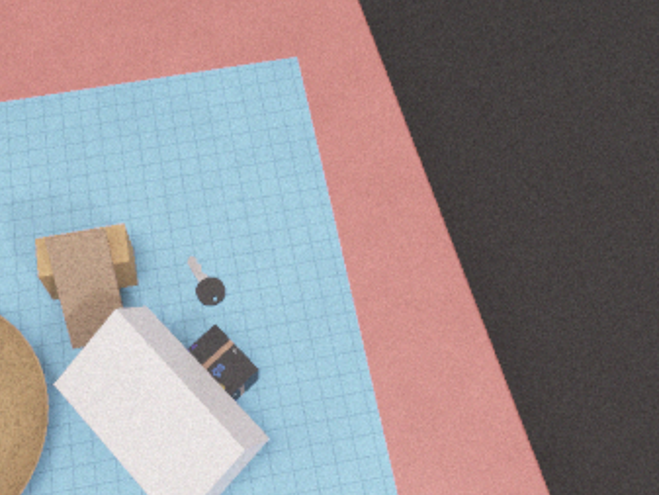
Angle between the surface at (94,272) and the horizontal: 52°
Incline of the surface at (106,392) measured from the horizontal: 29°
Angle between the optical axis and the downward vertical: 23°
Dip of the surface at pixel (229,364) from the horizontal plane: 0°
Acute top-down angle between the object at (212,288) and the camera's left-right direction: 58°
